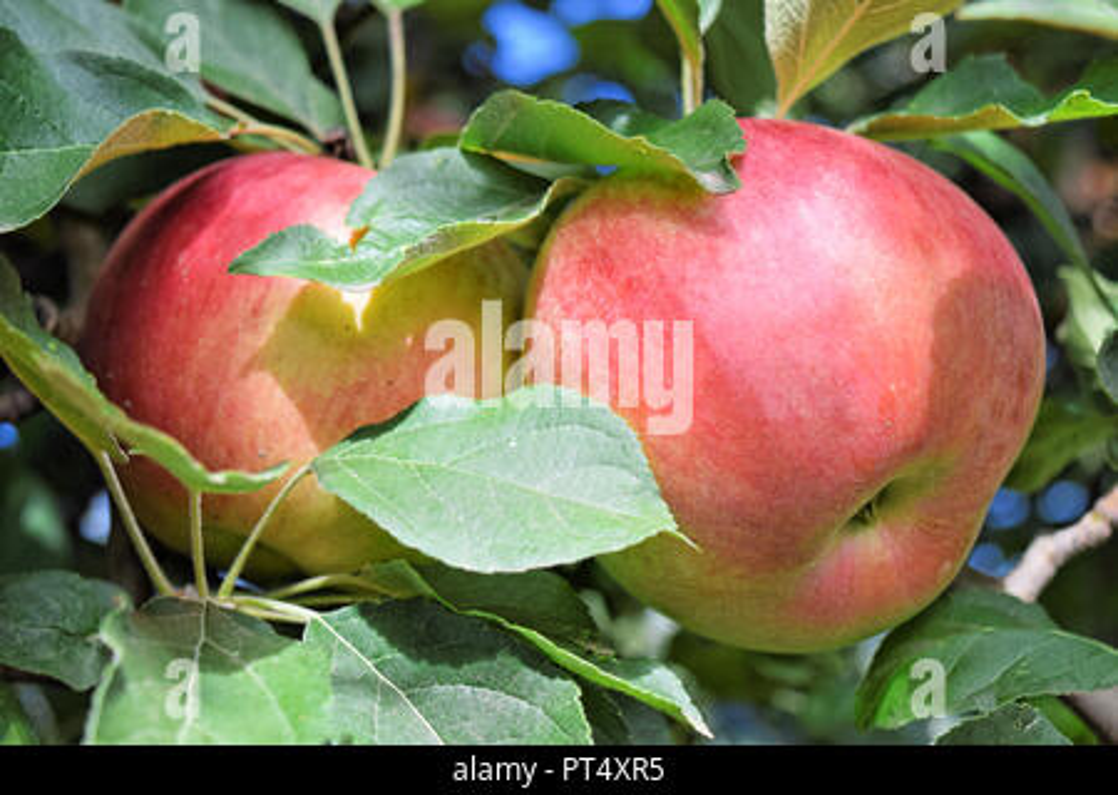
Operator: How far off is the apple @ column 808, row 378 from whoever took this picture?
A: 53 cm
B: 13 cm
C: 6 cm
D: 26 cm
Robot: D
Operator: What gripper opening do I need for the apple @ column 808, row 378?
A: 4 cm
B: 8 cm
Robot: B
